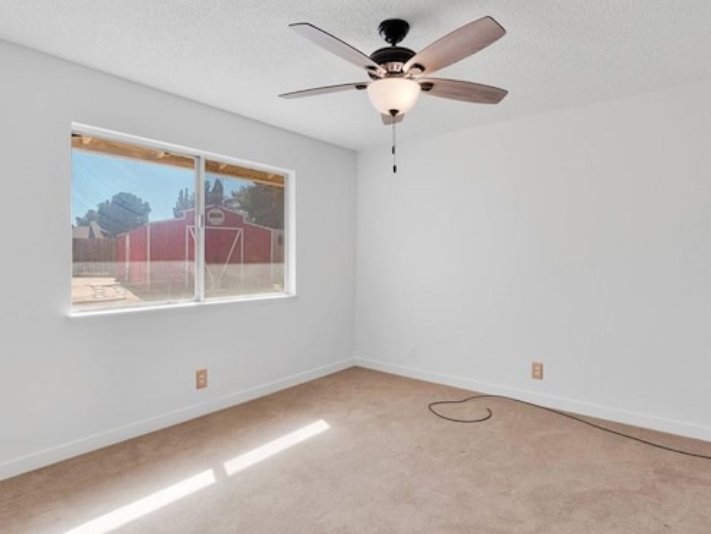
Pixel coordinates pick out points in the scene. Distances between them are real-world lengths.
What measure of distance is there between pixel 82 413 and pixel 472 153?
134 inches

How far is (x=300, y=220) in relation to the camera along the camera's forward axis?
13.2ft

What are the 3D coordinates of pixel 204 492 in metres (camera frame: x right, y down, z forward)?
(-0.75, 1.12, 2.20)

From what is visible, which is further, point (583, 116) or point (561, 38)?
point (583, 116)

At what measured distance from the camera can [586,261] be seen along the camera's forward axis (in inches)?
125

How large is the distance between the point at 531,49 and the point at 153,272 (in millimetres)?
2791

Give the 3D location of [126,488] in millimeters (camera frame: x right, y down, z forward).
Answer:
(-1158, 1122, 2254)

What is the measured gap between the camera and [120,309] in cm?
288

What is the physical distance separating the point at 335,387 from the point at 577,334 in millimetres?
2062

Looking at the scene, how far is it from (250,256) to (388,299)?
1.44 meters

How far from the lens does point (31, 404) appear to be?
2453mm

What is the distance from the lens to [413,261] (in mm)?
4166

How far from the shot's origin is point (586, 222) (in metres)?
3.16

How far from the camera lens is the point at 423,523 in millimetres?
1921

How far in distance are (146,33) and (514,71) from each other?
203cm

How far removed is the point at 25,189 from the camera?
2.42 m

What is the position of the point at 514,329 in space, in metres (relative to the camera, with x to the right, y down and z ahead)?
(1.33, 0.52, 3.54)

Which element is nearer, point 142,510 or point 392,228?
point 142,510

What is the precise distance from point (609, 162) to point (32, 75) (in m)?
3.67

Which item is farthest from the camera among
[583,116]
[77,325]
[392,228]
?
[392,228]

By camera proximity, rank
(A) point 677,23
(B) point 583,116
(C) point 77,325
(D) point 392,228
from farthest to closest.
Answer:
(D) point 392,228
(B) point 583,116
(C) point 77,325
(A) point 677,23

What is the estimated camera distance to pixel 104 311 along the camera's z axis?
2.82m

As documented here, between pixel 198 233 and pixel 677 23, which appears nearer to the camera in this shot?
pixel 677 23
